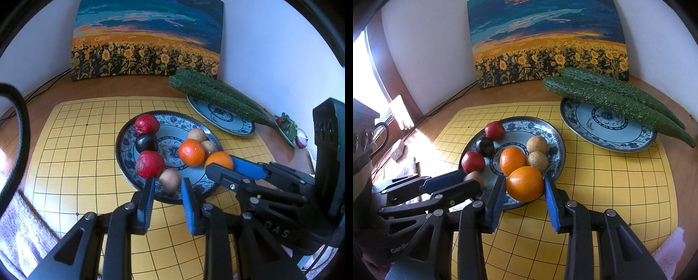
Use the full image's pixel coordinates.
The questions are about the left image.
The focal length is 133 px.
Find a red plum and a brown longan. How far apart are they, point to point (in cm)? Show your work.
Red plum: pixel (149, 164), depth ≈ 12.6 cm
Brown longan: pixel (169, 179), depth ≈ 12.8 cm
Difference across the image ≈ 2.5 cm
Depth difference = 12.8 - 12.6 = 0.2 cm
Straight-line distance = sqrt(difference across the image^2 + depth difference^2) = sqrt(2.5^2 + 0.2^2) = 2.5 cm
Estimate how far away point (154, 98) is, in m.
0.26
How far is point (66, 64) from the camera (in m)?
0.26
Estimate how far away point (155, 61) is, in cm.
32.8
